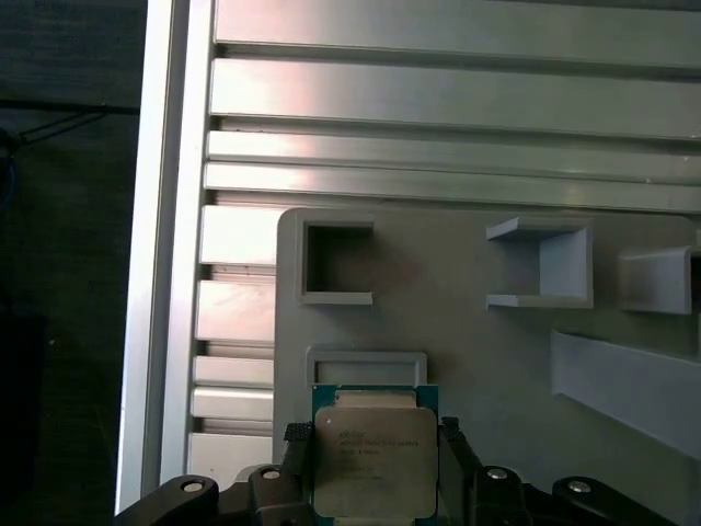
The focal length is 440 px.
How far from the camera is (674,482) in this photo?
219 mm

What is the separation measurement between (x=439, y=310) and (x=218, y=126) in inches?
6.04

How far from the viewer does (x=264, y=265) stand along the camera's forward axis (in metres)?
0.230

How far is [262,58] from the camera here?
23.6 centimetres

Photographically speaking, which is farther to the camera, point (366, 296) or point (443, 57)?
point (443, 57)

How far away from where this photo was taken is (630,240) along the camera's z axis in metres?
0.223

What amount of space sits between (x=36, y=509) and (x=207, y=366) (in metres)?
1.198

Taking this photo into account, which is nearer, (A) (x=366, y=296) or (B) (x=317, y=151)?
(A) (x=366, y=296)

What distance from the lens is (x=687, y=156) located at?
0.232 meters

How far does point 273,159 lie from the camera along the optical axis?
0.233m

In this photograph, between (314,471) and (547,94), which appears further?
(547,94)

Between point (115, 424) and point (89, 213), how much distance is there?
533mm

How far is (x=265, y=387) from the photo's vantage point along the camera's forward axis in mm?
227

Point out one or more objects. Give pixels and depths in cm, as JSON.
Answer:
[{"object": "grey plastic tray", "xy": [460, 340], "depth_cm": 22.1}, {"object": "cpu", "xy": [375, 466], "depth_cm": 14.7}]

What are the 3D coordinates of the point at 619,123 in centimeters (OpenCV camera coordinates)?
(14.6, -7.8, 23.2)

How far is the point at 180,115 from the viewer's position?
235 millimetres

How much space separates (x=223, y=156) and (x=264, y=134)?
2.5cm

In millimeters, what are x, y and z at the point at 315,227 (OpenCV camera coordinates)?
(-14, -18, 193)
